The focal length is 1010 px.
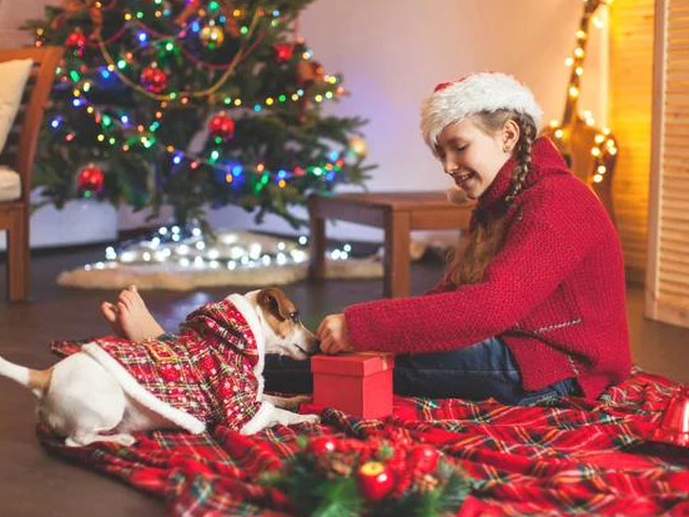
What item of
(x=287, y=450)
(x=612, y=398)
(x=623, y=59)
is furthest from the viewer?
(x=623, y=59)

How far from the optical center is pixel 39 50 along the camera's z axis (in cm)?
452

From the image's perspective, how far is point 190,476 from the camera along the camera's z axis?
189 centimetres

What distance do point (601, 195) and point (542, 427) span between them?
278 cm

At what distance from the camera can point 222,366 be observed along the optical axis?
2158mm

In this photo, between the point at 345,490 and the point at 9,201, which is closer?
the point at 345,490

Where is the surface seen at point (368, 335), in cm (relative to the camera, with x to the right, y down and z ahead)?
(5, 17, 225)

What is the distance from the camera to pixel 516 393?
2391 millimetres

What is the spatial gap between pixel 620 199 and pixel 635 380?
2.38 metres

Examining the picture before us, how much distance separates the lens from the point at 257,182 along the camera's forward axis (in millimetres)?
5320

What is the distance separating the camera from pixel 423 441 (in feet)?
6.93

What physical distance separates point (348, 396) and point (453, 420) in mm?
249

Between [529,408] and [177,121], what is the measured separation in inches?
136

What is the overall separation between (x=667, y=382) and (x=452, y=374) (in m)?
0.73

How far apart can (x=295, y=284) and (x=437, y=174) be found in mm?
1620

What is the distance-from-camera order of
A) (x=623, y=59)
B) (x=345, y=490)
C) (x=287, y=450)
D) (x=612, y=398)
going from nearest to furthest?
(x=345, y=490) → (x=287, y=450) → (x=612, y=398) → (x=623, y=59)

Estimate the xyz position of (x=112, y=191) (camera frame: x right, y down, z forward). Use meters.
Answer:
(-1.21, -0.35, 5.25)

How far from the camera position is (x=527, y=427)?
2.18 metres

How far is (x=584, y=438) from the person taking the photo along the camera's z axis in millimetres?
2136

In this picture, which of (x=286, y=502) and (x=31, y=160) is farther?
(x=31, y=160)

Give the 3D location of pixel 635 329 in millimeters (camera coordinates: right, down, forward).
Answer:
(1078, 261, 3726)

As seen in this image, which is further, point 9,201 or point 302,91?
point 302,91

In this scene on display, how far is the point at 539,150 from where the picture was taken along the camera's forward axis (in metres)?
2.42
